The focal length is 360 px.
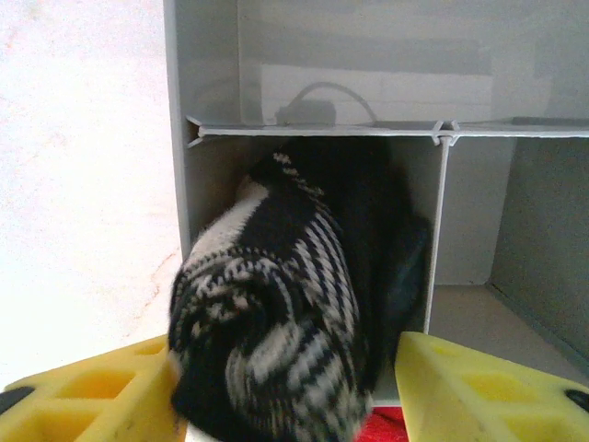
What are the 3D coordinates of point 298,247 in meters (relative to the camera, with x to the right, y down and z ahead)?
(0.001, 0.006, 0.078)

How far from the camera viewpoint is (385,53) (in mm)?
153

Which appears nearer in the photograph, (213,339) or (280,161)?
(213,339)

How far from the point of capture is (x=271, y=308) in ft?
0.225

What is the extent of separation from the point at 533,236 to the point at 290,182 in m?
0.115

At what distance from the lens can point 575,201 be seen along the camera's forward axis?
0.131 m

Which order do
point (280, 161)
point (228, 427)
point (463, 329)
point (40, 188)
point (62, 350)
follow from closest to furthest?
point (228, 427), point (280, 161), point (463, 329), point (40, 188), point (62, 350)

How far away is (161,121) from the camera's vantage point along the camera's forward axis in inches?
6.30

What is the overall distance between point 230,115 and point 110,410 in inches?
4.26

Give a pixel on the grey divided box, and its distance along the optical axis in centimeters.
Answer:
[175,138], 8.5 centimeters

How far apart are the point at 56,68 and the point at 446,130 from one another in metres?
0.161

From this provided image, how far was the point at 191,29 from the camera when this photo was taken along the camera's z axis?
0.303ft

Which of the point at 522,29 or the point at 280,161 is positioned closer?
the point at 280,161

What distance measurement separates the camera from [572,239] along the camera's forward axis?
0.430ft

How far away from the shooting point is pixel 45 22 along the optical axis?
150 millimetres

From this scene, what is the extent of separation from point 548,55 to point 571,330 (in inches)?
4.44

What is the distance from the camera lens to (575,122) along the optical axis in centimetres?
16.0

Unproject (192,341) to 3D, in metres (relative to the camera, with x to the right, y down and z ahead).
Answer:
(-0.019, 0.023, 0.069)
